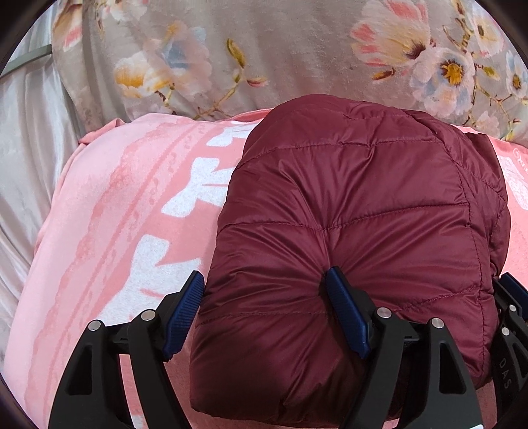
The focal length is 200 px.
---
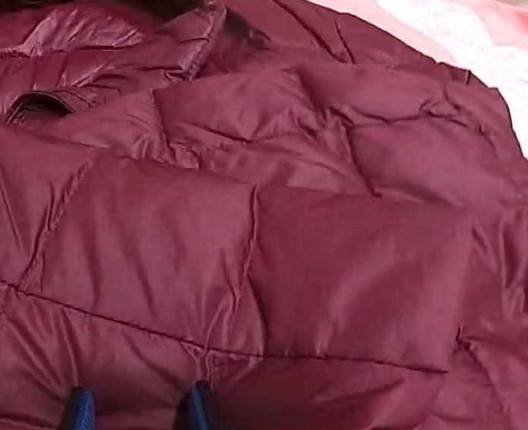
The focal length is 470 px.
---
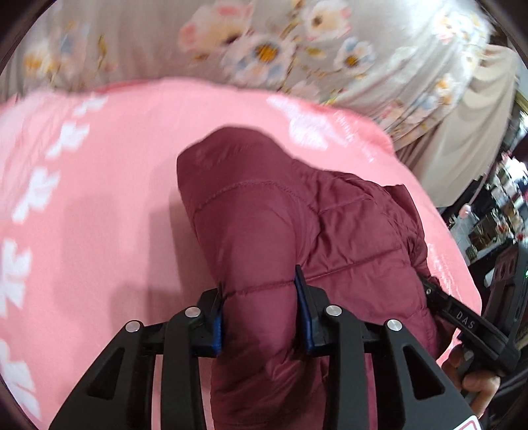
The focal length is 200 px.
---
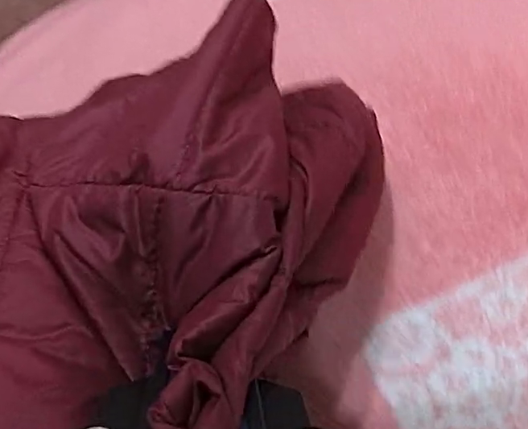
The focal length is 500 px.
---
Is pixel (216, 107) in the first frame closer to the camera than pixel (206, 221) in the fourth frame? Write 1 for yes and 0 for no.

0

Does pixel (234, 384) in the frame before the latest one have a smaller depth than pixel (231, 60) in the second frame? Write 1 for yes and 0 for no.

1

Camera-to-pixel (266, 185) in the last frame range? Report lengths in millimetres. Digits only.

113

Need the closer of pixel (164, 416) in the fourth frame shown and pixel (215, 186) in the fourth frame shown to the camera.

pixel (164, 416) in the fourth frame shown

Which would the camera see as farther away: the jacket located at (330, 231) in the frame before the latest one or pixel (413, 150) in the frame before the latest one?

pixel (413, 150) in the frame before the latest one

